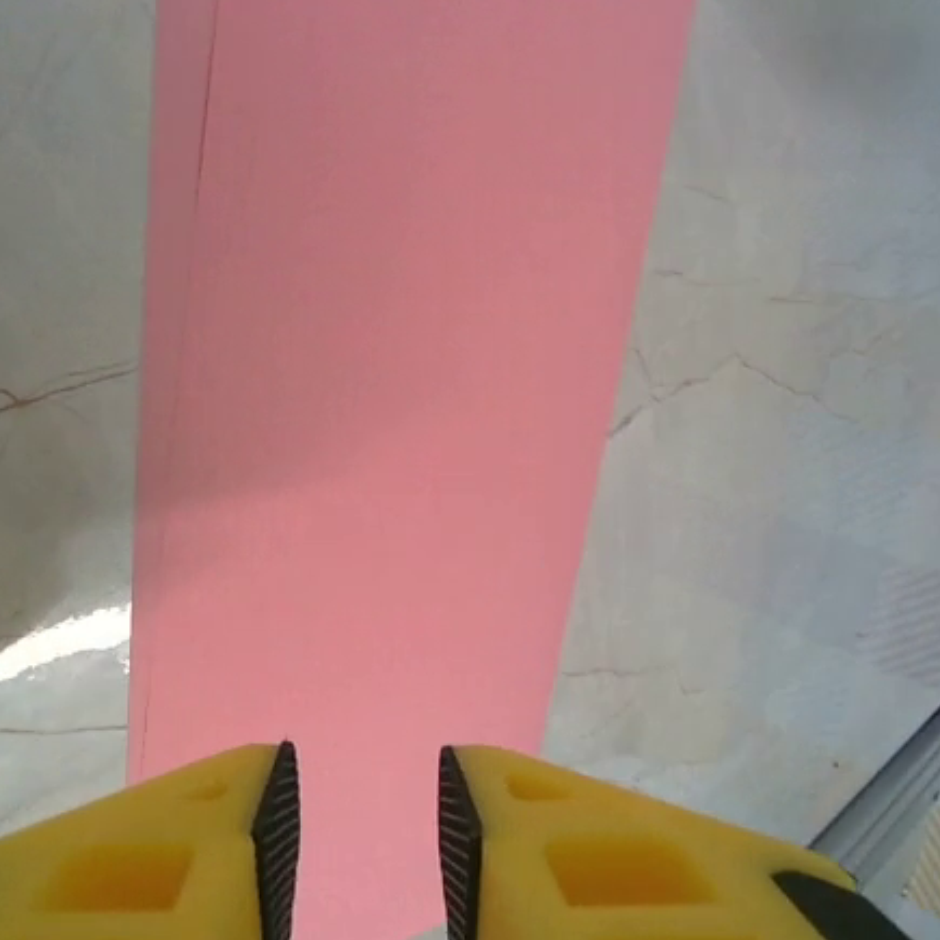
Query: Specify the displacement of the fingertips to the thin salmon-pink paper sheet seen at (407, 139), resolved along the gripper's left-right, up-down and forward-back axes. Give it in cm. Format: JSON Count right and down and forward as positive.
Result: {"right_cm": 0.6, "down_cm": -6.2, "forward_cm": 5.9}
